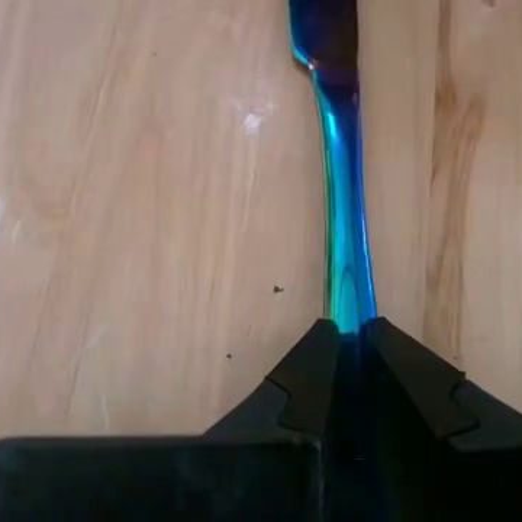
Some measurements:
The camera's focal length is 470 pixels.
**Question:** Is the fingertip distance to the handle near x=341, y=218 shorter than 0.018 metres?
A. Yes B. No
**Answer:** B

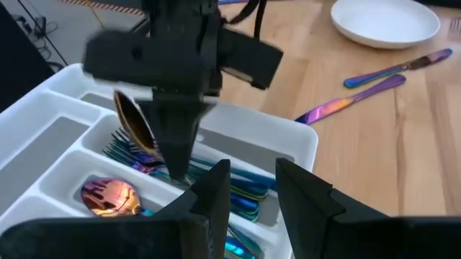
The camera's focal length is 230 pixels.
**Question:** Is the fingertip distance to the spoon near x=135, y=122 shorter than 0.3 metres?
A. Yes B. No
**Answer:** A

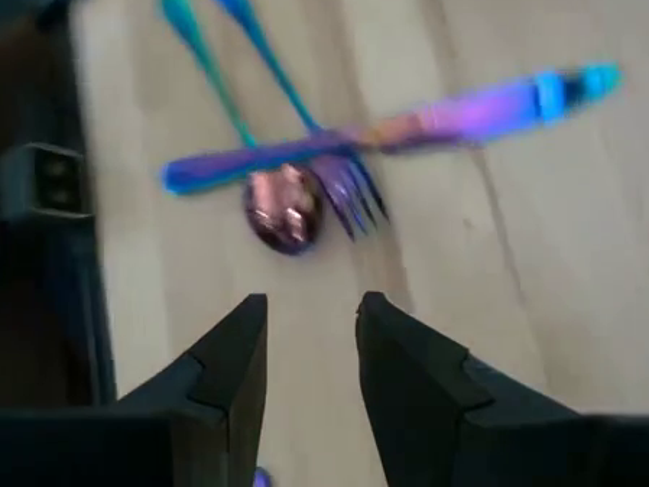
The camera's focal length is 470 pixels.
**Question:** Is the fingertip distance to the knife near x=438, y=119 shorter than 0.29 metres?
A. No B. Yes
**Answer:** B

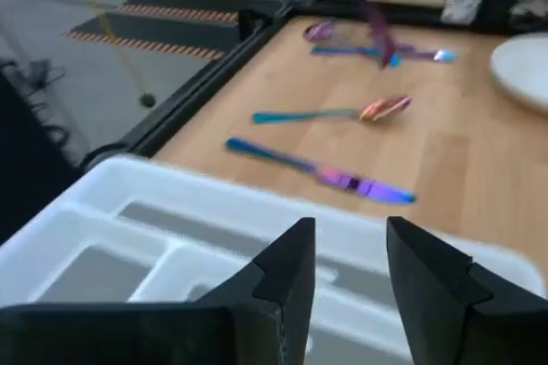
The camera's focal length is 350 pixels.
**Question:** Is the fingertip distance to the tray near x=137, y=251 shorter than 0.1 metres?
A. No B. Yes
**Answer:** A

